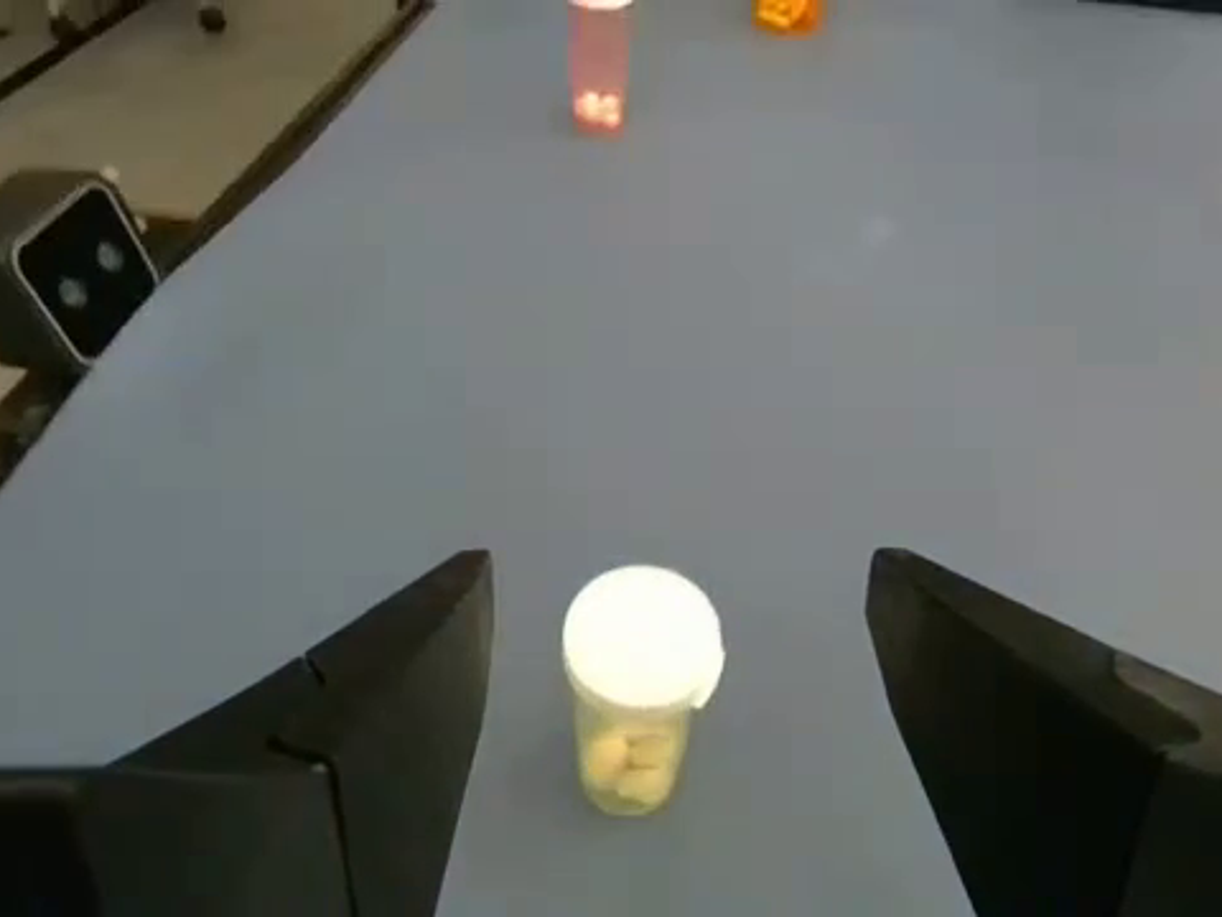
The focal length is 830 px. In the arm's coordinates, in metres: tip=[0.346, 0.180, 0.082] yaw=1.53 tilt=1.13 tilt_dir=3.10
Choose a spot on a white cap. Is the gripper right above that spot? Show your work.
White cap: pixel (642, 673)
Where the gripper would land: (689, 710)
Gap right in the image ≈ -0.007 m
Gap up in the image ≈ 0.005 m
Image right, in the arm's axes = (cos(yaw), sin(yaw)) = (cos(1.53), sin(1.53)) = (0.041, 0.999)
Image up, in the arm's axes = (-sin(yaw), cos(yaw)) = (-0.999, 0.041)
Move = gap right · image right + gap up · image up = -0.007 · (0.041, 0.999) + 0.005 · (-0.999, 0.041) = (-0.005, -0.007) m
Target = tip + move = (0.346, 0.180) + (-0.005, -0.007) = (0.341, 0.173) m
Length of the move = √((-0.005)² + (-0.007)²) = 0.009 m
Lined up (within 0.02 m)? 0.009 < 0.02, so yes
